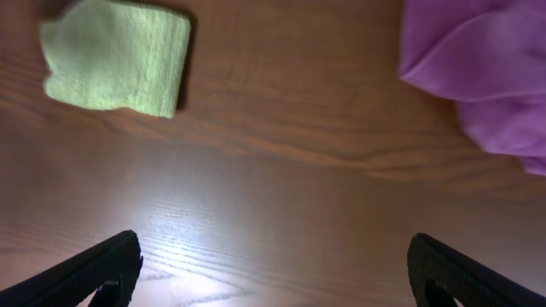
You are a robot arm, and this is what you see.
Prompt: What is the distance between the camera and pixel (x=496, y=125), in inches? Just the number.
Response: 11.5

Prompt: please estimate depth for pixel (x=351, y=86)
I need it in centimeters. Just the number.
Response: 34.5

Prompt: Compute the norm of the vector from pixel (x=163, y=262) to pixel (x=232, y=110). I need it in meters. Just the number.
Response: 0.222

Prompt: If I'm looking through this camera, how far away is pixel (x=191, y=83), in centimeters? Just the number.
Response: 35.4

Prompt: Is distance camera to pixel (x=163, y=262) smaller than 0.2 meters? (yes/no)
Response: No.

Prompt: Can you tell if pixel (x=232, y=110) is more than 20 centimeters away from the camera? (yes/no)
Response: Yes.

